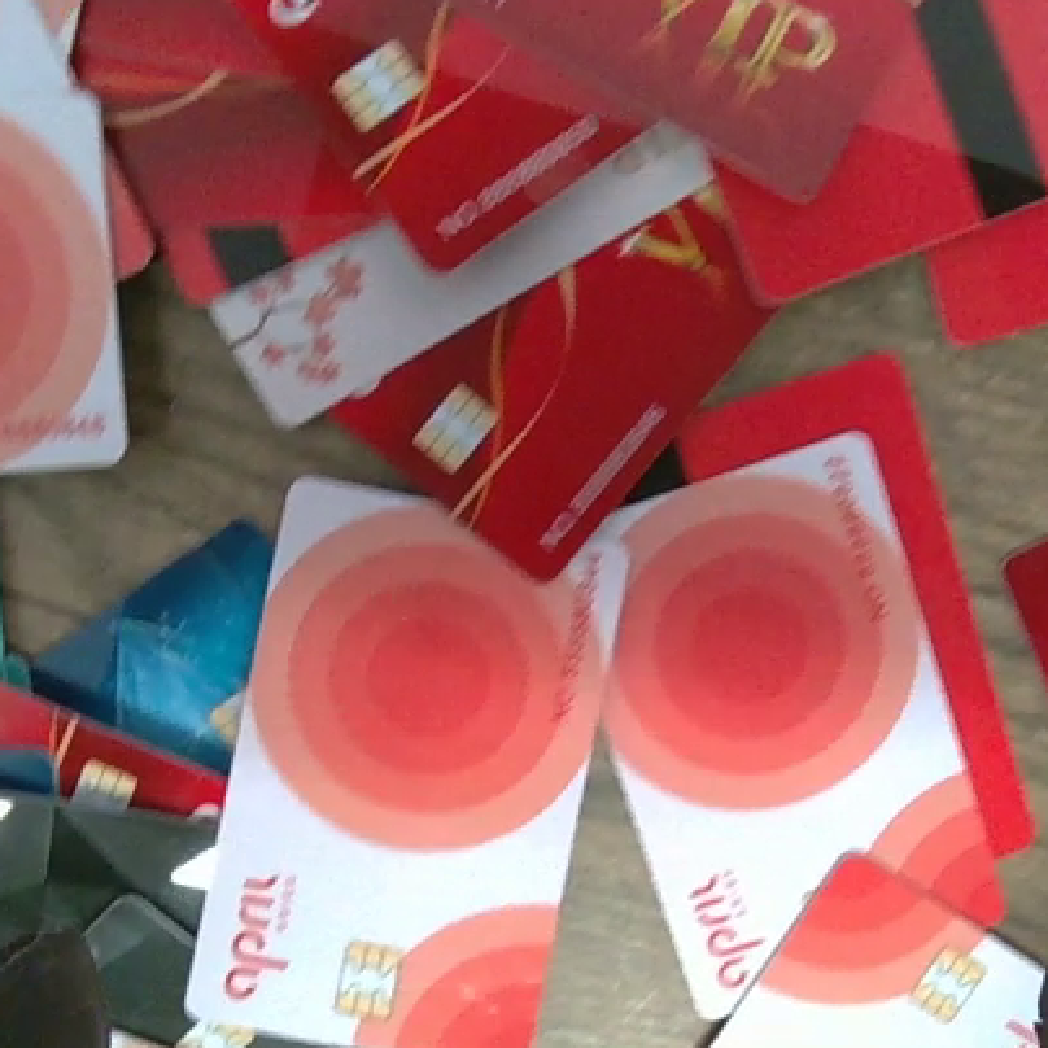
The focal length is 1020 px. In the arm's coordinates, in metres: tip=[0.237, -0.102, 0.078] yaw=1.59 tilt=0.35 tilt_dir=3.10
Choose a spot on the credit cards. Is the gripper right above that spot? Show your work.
Credit cards: at (416, 769)
Going straight down, the gripper lands at: (564, 804)
Error right in the picture ≈ -0.023 m
Error up in the picture ≈ 0.006 m
Picture right, in the arm's axes = (cos(yaw), sin(yaw)) = (cos(1.59), sin(1.59)) = (-0.019, 1.000)
Picture up, in the arm's axes = (-sin(yaw), cos(yaw)) = (-1.000, -0.019)
Move = error right * picture right + error up * picture up = -0.023 * (-0.019, 1.000) + 0.006 * (-1.000, -0.019) = (-0.006, -0.023) m
New position = tip + move = (0.237, -0.102) + (-0.006, -0.023) = (0.231, -0.125) m
Distance to move = sqrt((-0.006)^2 + (-0.023)^2) = 0.024 m
Lined up (within 0.02 m)? 0.024 >= 0.02, so no
